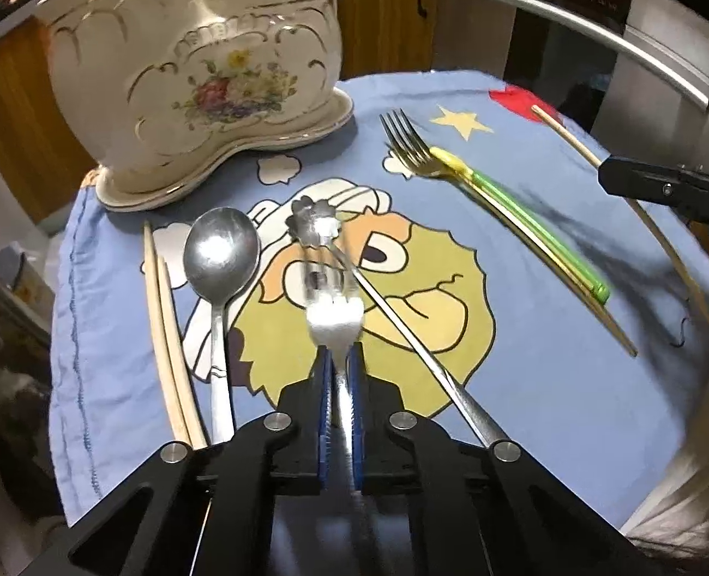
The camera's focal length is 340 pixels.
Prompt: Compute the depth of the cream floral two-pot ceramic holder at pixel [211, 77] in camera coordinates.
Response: That's 134 mm.

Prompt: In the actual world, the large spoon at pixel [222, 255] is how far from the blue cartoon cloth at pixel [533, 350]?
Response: That's roughly 150 mm.

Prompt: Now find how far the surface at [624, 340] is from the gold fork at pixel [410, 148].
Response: 181 mm

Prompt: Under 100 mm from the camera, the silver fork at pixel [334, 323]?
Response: No.

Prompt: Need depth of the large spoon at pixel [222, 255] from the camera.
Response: That's 150 mm.

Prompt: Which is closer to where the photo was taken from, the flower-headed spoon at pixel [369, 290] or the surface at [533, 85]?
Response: It's the flower-headed spoon at pixel [369, 290].

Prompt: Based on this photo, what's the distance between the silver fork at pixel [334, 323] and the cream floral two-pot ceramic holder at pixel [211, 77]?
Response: Estimated: 136 mm.

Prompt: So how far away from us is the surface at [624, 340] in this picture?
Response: Somewhere near 134 mm.

